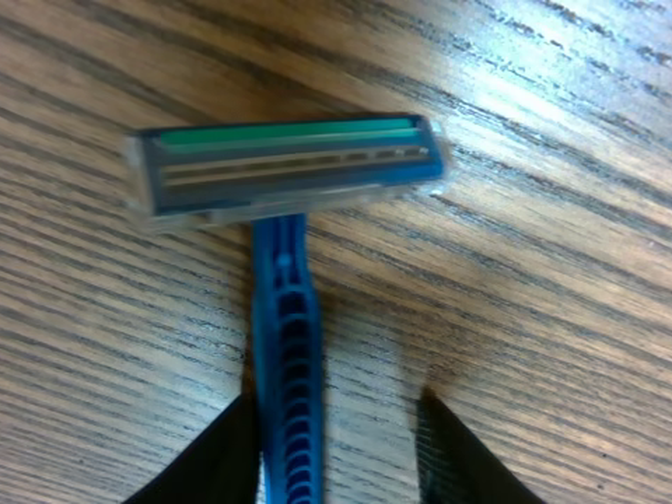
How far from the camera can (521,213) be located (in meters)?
0.08

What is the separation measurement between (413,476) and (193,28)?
10.0cm

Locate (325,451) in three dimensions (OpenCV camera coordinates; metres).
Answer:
(-0.002, 0.045, 0.102)

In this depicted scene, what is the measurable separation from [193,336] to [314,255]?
0.03 metres

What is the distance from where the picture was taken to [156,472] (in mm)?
106

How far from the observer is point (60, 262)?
8.5 cm

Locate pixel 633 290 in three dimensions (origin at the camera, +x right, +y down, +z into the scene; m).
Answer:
(0.055, 0.007, 0.083)

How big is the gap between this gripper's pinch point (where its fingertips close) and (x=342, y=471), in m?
0.02

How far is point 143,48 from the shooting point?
7.0 centimetres

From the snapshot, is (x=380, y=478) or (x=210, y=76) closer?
(x=210, y=76)

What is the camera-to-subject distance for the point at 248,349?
0.09 metres

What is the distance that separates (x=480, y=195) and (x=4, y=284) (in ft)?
0.30

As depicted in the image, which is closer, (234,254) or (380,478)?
(234,254)

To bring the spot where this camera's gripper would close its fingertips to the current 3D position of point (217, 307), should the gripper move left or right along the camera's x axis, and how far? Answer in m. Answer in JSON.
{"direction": "left", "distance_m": 0.023}

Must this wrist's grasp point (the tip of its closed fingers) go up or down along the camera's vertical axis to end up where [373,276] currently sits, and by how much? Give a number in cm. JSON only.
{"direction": "up", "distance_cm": 2.9}

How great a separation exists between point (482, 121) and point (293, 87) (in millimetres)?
30

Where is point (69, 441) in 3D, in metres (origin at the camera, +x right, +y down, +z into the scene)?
(-0.061, 0.043, 0.104)

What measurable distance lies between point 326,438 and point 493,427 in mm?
36

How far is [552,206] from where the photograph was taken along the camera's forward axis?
77 mm

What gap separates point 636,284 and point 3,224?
116mm

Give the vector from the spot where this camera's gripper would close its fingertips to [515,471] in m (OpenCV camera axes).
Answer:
(0.041, 0.016, 0.007)

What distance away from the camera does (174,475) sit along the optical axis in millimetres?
61

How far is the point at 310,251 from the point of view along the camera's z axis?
8.2 cm

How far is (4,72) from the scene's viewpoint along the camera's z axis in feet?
0.24

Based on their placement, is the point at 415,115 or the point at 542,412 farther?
the point at 542,412
